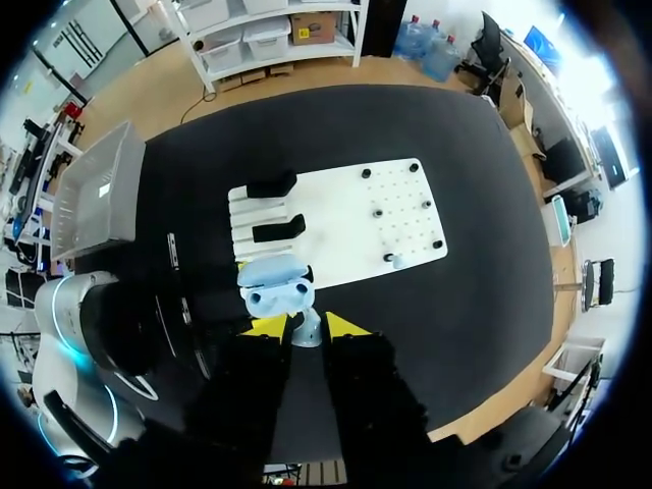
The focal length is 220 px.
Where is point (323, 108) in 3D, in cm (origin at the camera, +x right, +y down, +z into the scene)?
(1.7, -22.2, 32.4)

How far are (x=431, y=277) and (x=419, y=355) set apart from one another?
117 mm

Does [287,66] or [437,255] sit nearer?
[437,255]

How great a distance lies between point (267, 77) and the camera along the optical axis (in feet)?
4.118

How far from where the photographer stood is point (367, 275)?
0.271m

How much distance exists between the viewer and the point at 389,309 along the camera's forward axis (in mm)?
267

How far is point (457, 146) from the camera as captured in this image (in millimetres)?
308

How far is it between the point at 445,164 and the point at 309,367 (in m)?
0.382

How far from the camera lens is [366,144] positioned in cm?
30.9

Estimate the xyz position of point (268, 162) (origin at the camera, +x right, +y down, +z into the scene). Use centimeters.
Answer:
(-6.8, -11.3, 30.6)

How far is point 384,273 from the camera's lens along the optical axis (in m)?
0.274

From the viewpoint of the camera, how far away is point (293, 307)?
0.458ft

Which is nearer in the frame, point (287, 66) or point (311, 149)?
point (311, 149)

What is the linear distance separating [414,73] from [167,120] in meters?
2.032

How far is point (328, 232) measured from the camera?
0.280 metres

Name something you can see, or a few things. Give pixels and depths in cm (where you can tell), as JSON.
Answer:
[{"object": "small pale earbud", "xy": [304, 330]}, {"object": "open case", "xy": [276, 286], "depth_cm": 14.2}]

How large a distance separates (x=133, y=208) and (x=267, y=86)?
1.400 m

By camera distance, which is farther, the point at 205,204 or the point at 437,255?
the point at 205,204
